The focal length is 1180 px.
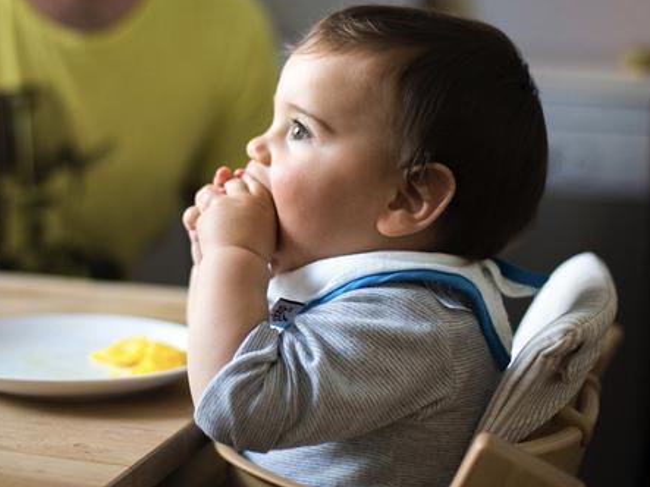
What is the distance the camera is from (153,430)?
3.04ft

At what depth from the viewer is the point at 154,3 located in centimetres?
191

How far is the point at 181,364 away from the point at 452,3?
2.44 meters

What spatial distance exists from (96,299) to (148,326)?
0.21m

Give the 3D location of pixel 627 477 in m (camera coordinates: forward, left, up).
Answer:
(2.72, -0.68, -0.53)

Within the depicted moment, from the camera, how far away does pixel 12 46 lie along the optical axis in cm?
181

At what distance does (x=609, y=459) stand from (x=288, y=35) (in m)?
1.47

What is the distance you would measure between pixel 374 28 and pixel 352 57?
3cm

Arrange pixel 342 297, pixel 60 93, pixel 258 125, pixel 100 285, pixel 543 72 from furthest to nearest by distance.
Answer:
pixel 543 72, pixel 60 93, pixel 100 285, pixel 258 125, pixel 342 297

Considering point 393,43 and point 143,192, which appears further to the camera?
point 143,192

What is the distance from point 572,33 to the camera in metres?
3.29

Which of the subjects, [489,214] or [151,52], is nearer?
[489,214]

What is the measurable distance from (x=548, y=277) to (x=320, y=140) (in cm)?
29

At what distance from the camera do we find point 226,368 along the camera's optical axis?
81 cm

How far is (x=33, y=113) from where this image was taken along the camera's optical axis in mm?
1829

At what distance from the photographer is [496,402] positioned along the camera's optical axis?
0.85m

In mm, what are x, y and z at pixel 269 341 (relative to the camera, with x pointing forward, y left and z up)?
(833, 39, -69)

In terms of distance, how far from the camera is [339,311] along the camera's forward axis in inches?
33.7

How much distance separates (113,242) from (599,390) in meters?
1.11

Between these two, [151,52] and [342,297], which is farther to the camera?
[151,52]

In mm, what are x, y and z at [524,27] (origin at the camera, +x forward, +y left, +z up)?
(3329, -555, 603)

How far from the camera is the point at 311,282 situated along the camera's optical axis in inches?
36.4

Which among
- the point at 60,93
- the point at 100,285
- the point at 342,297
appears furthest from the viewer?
the point at 60,93
